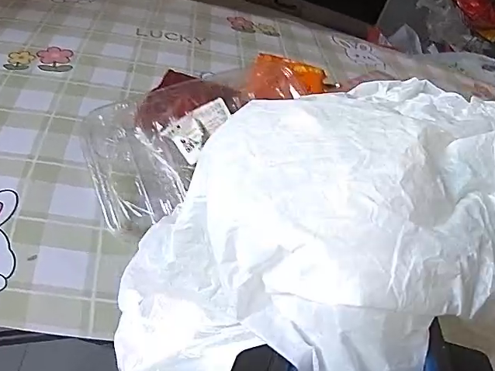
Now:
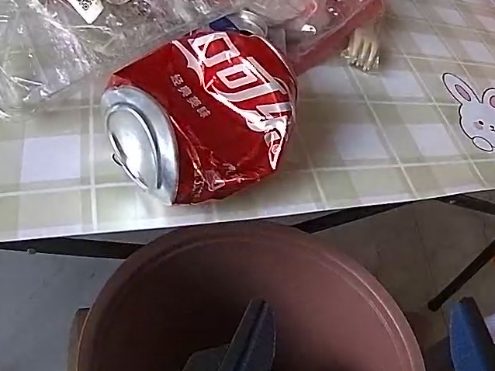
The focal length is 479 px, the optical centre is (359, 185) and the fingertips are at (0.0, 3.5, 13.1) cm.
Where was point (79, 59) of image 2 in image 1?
[181, 196]
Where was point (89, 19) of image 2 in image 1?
[191, 161]
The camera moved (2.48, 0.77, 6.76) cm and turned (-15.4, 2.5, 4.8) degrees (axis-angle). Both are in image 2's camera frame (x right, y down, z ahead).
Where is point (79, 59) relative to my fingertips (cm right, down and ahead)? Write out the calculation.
Same point in image 1: (181, 196)
Lens distortion: too large to triangulate
Estimated depth ≈ 25.3 cm
Right of the camera ≈ -17.4 cm
Down from the camera ≈ -7.8 cm
From the fingertips = (right, down, depth) - fingertips = (-17.4, -7.8, 25.3) - (0.0, 3.5, 13.1) = (-17.4, -11.3, 12.2) cm
Would closing now pinch that exact spot? no
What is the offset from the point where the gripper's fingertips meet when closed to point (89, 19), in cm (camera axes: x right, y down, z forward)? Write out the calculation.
Same point in image 1: (191, 161)
Lens distortion: too large to triangulate
Estimated depth ≈ 25.7 cm
Right of the camera ≈ -17.2 cm
Down from the camera ≈ -10.6 cm
From the fingertips = (right, down, depth) - fingertips = (-17.2, -10.6, 25.7) - (0.0, 3.5, 13.1) = (-17.2, -14.1, 12.6) cm
Would closing now pinch that exact spot? no
